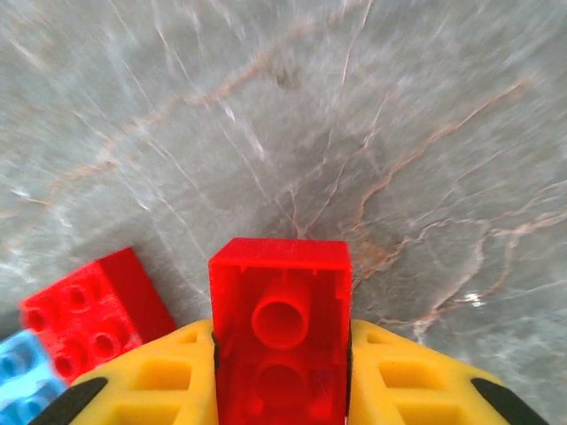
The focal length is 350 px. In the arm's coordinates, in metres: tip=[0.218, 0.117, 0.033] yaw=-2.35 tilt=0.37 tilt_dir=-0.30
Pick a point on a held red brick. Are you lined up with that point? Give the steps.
Held red brick: pixel (281, 302)
Where the gripper would land: (288, 339)
Gap right in the picture ≈ 0.001 m
Gap up in the picture ≈ 0.016 m
Picture right, in the arm's axes = (cos(yaw), sin(yaw)) = (cos(-2.35), sin(-2.35)) = (-0.703, -0.711)
Picture up, in the arm's axes = (-sin(yaw), cos(yaw)) = (0.711, -0.703)
Move = gap right × picture right + gap up × picture up = 0.001 × (-0.703, -0.711) + 0.016 × (0.711, -0.703) = (0.011, -0.012) m
New position = tip + move = (0.218, 0.117) + (0.011, -0.012) = (0.229, 0.105) m
Length of the move = √(0.011² + (-0.012)²) = 0.016 m
Lined up (within 0.02 m)? 0.016 < 0.02, so yes
